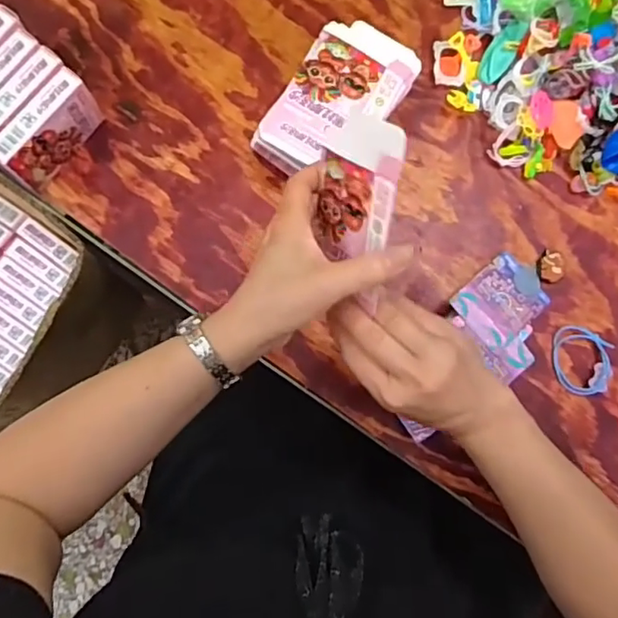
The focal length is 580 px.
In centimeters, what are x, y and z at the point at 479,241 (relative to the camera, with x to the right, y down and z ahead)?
(15.7, -6.3, 53.5)

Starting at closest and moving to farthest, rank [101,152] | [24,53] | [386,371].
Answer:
[386,371] < [24,53] < [101,152]

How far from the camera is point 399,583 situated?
0.516 metres

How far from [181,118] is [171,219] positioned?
9.9 cm

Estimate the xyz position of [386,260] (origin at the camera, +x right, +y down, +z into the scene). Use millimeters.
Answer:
(50, -31, 371)

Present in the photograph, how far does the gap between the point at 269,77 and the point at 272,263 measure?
10.09 inches

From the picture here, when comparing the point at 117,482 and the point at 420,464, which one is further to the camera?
the point at 420,464

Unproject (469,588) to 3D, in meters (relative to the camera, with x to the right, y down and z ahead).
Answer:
(0.148, 0.257, 0.534)

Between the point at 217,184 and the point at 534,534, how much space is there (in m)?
0.386

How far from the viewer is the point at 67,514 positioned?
38.0 cm

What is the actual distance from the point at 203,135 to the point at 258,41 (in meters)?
0.109

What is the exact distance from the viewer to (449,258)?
0.532 metres

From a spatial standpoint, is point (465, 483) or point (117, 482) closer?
point (117, 482)

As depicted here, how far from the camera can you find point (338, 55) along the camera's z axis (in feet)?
1.681

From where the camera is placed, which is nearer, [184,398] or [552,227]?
[184,398]

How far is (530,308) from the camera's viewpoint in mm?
520

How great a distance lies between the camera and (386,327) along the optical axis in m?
0.394

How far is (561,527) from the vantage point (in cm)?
39.9

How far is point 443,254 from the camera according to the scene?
53.2cm

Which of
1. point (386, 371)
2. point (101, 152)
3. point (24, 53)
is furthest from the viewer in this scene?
point (101, 152)

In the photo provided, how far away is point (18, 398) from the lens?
491 millimetres

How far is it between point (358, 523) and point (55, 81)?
1.527 ft

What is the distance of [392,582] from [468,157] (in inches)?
15.60
